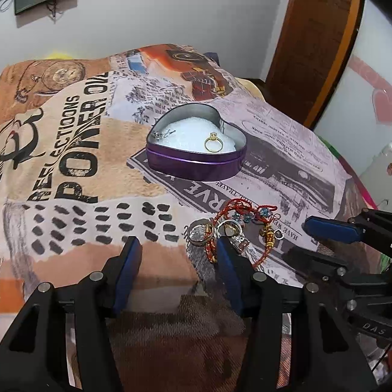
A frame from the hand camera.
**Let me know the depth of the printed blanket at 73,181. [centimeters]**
About 14.6 centimeters from the camera.

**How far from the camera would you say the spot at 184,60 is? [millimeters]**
Roughly 501 millimeters from the viewpoint.

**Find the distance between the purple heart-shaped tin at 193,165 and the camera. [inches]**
I'd estimate 6.6 inches.

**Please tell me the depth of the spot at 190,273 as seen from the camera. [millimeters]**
Looks like 121 millimeters.

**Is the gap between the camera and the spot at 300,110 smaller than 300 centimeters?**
Yes

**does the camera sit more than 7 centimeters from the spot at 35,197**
Yes

